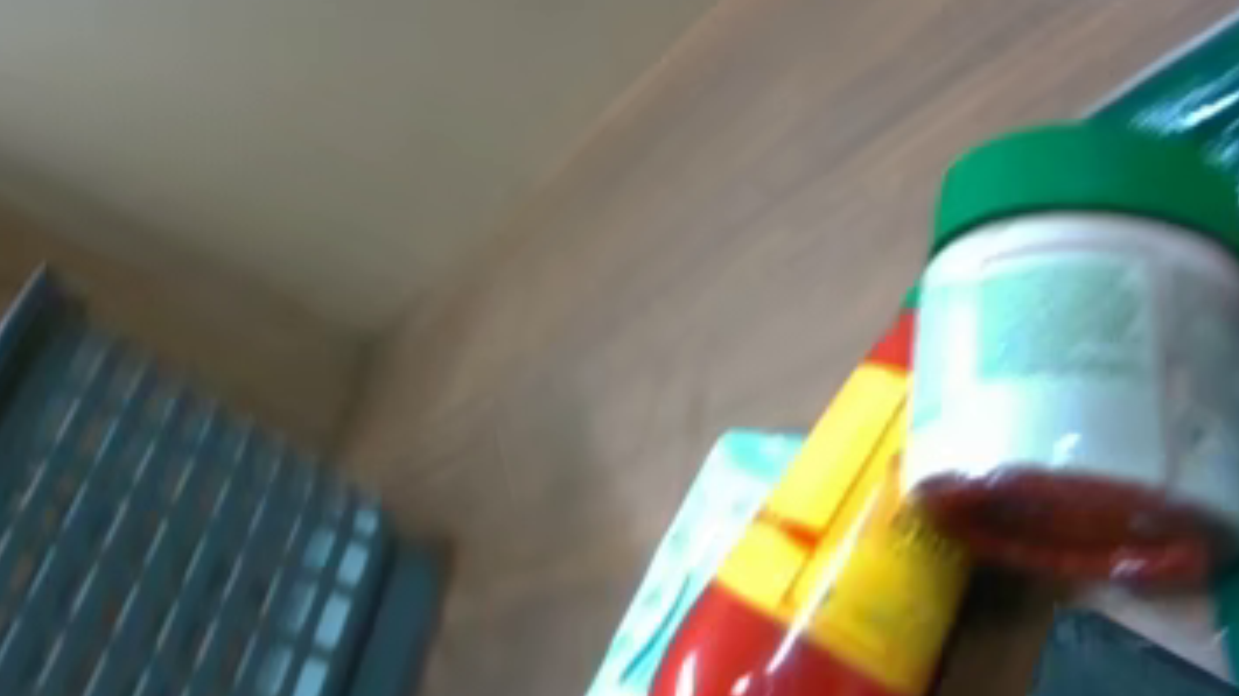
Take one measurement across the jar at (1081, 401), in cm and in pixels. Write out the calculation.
Real span: about 9.9 cm
Edge pixels: (1081, 124), (1081, 575)
Span in the image = 575 - 124 = 451 px
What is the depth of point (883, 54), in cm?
48.5
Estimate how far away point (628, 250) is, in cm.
64.1
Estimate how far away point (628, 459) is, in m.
0.516
